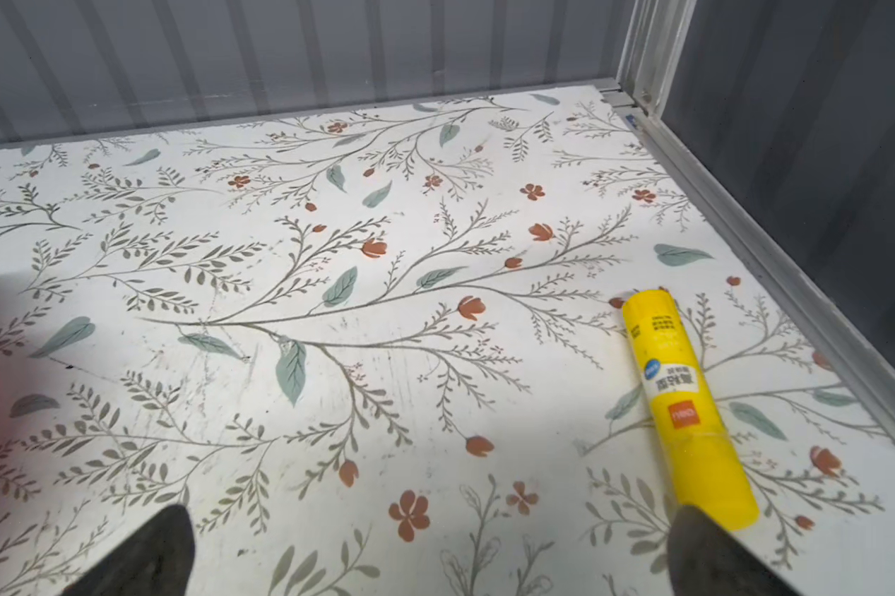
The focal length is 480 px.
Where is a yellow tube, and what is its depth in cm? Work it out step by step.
Pixel: (708, 476)
Opposite edges: (655, 424), (713, 401)
Size in pixels = √((713 − 655)² + (424 − 401)²) = 62 px
Real size ≈ 2.4 cm
Depth = focal length × real size / size in pixels = 480 × 2.4 / 62 = 18.6 cm
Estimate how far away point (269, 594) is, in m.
0.17
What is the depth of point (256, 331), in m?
0.26
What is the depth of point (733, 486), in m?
0.17
